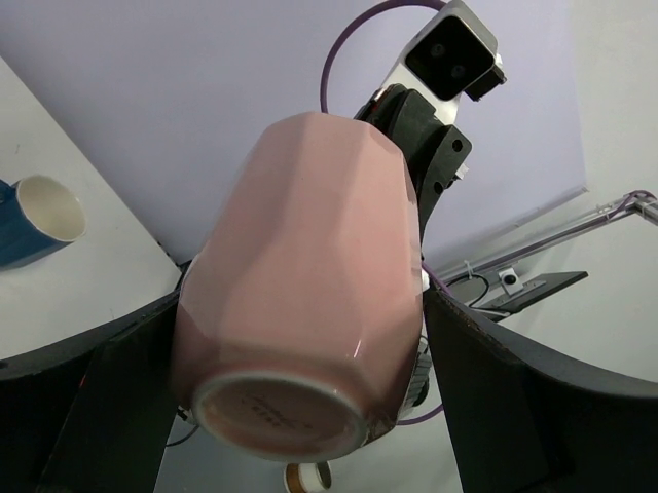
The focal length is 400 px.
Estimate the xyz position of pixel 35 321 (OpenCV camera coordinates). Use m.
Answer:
(-0.360, 0.090, 0.490)

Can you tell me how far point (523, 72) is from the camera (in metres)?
0.725

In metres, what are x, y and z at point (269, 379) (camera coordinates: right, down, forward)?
(-0.013, 0.030, 0.091)

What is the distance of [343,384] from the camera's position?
93mm

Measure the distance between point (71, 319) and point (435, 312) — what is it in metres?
0.562

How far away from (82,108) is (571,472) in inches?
33.44

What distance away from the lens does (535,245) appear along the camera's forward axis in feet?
2.907

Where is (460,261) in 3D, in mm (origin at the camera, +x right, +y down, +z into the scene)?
(301, 28, 915)

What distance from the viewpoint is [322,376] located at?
0.091 m

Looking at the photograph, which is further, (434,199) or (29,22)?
(29,22)

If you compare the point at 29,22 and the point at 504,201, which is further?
the point at 504,201

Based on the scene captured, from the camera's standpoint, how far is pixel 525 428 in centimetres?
7.4

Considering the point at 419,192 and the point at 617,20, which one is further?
the point at 617,20

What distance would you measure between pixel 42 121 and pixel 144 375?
722mm

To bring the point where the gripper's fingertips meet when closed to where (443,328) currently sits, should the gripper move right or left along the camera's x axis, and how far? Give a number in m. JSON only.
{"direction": "right", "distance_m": 0.042}

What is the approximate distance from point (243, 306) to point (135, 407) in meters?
0.040

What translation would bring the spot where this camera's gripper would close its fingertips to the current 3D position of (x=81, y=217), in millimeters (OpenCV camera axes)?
(-293, -57, 336)

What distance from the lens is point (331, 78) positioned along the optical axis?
0.704m

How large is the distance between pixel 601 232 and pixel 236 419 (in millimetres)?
1079

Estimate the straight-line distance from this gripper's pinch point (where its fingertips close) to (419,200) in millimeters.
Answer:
99

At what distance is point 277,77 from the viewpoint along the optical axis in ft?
2.304

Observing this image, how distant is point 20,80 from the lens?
639 millimetres

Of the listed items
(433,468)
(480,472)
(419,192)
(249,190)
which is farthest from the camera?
(433,468)

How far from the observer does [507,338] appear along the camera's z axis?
0.096 m

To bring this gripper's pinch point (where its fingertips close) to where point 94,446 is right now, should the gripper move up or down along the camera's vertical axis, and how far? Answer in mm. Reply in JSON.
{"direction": "down", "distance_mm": 24}

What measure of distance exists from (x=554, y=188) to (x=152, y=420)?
920mm

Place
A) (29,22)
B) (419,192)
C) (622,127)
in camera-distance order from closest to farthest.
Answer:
(419,192) < (29,22) < (622,127)
